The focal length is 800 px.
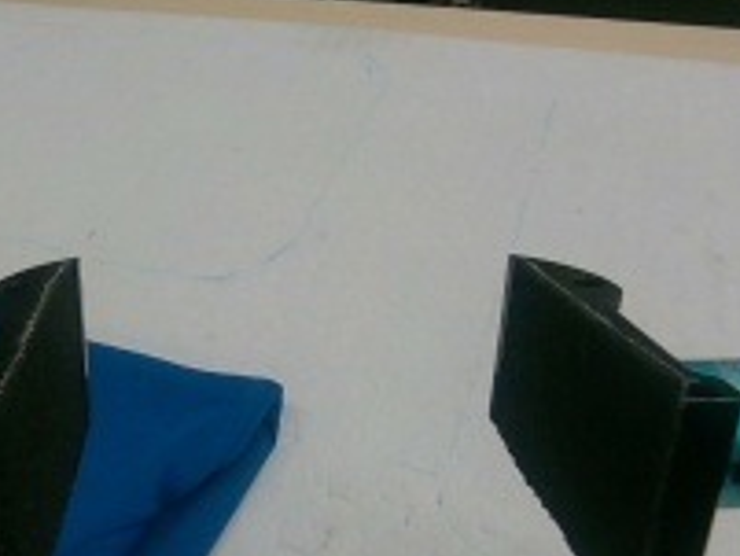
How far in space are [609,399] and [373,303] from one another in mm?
176

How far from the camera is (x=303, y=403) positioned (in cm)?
23.1

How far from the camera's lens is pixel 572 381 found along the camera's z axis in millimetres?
96

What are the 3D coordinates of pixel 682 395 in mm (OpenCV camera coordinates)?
(28, 11, 78)

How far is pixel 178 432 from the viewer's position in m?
0.21

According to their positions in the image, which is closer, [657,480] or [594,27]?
[657,480]

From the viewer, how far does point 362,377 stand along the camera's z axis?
23.9 cm

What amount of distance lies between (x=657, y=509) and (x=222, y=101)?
0.32 m

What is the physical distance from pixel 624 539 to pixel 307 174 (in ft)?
0.81

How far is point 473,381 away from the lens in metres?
0.24

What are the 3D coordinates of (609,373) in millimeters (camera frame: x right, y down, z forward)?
(24, 10, 89)

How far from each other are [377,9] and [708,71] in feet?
0.53

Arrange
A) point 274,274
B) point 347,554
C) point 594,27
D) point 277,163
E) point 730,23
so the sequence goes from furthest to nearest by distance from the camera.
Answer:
1. point 730,23
2. point 594,27
3. point 277,163
4. point 274,274
5. point 347,554

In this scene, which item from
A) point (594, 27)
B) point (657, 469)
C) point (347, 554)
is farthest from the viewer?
point (594, 27)

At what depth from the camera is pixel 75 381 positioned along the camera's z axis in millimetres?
99

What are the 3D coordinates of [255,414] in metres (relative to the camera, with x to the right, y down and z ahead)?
(-0.031, 0.037, 0.212)

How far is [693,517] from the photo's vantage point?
0.08 metres

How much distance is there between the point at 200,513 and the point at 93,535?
0.03m

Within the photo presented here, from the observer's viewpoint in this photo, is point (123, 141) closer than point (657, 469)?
No

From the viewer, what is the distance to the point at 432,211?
0.30 meters

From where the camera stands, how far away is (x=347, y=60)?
1.286 ft

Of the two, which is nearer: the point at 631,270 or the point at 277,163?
the point at 631,270

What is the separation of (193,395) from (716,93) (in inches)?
10.14
